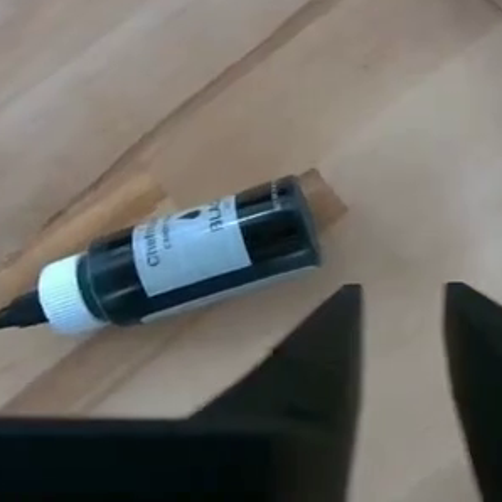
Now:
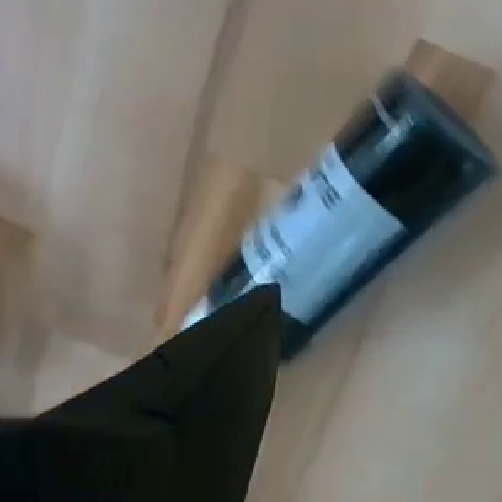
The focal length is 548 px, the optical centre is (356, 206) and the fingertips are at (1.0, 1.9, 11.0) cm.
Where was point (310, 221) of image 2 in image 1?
[194, 234]
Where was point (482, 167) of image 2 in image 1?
[313, 257]
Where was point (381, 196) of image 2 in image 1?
[248, 240]
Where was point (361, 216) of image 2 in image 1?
[229, 246]
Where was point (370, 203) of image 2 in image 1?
[239, 240]
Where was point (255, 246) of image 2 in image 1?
[145, 233]
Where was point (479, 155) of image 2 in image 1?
[315, 249]
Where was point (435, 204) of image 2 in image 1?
[276, 263]
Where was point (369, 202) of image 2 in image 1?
[239, 240]
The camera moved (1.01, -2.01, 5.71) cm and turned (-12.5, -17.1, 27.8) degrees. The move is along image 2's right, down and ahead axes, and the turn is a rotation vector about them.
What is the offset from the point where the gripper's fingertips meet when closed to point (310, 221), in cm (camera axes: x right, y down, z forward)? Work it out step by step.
In image 1: (194, 234)
Lens distortion: small
Without the rotation = (194, 234) rotated by (12.5, 17.1, -27.8) degrees = (359, 150)
Shift in y = 150 - 221 = -71 px
Pixels from centre = 150 - 206 = -56 px
Depth = (focal length * move down - pixels from centre * move ahead) / shift = (548 * (-2.01) - (-56) * 5.71) / (-71) = (-1101.48 - (-319.76)) / (-71) = -781.72 / (-71) = 11.0 cm
Right of the camera = (x - centre x) * depth / focal length = (310 - 356) * 11.0 / 548 = -0.9 cm
Down from the camera = (y - centre y) * depth / focal length = (221 - 206) * 11.0 / 548 = 0.3 cm
Offset = (right, down, depth) - fingertips = (-0.9, 0.3, 11.0) - (1.0, 1.9, 11.0) = (-1.9, -1.6, 0.0) cm
If I closed now, would that point be between the fingertips? maybe
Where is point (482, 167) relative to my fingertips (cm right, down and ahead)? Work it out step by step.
In image 1: (313, 257)
Lens distortion: small
Without the rotation = (313, 257) rotated by (12.5, 17.1, -27.8) degrees = (473, 115)
Shift in y = 115 - 167 = -52 px
Pixels from centre = 115 - 206 = -91 px
Depth = (focal length * move down - pixels from centre * move ahead) / shift = (548 * (-2.01) - (-91) * 5.71) / (-52) = (-1101.48 - (-519.61)) / (-52) = -581.87 / (-52) = 11.2 cm
Right of the camera = (x - centre x) * depth / focal length = (482 - 356) * 11.2 / 548 = 2.6 cm
Down from the camera = (y - centre y) * depth / focal length = (167 - 206) * 11.2 / 548 = -0.8 cm
Offset = (right, down, depth) - fingertips = (2.6, -0.8, 11.2) - (1.0, 1.9, 11.0) = (1.6, -2.7, 0.2) cm
If I closed now, would that point be between the fingertips? no
